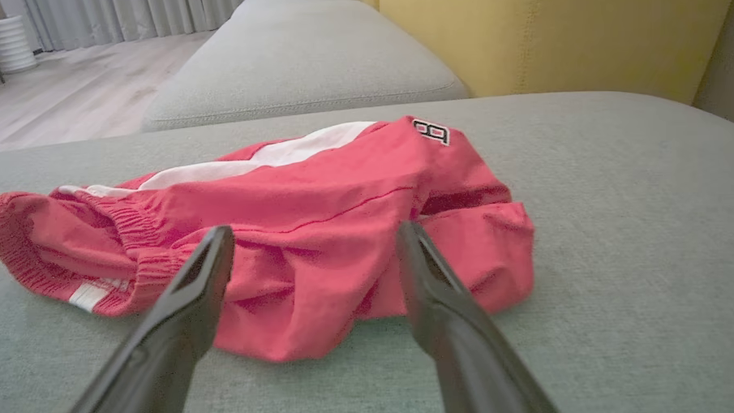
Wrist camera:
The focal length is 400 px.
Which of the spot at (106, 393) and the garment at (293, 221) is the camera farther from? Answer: The garment at (293, 221).
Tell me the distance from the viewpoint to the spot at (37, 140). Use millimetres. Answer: 1466 millimetres.
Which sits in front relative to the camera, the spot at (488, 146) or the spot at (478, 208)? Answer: The spot at (478, 208).
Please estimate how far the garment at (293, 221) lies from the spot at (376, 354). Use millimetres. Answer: 74 millimetres.
